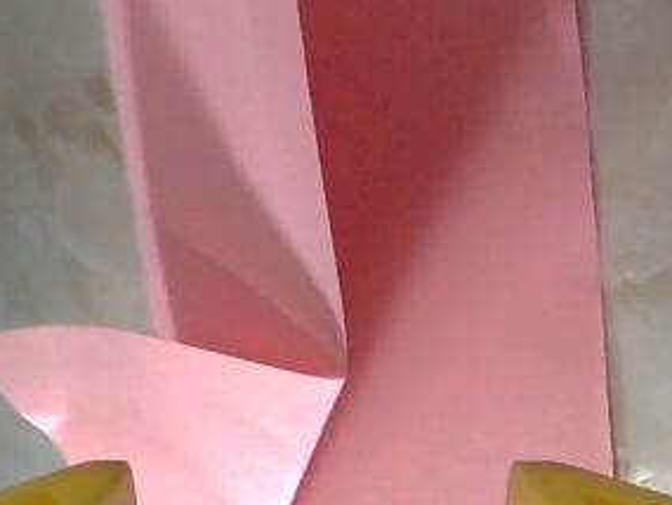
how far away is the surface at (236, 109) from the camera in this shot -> 16.8 cm.
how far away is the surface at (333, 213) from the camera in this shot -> 15.7 cm.
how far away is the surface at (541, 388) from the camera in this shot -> 13.7 cm.
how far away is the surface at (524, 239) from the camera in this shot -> 13.2 cm.
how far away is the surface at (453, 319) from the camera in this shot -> 14.5 cm.
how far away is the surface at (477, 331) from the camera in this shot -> 14.3 cm.
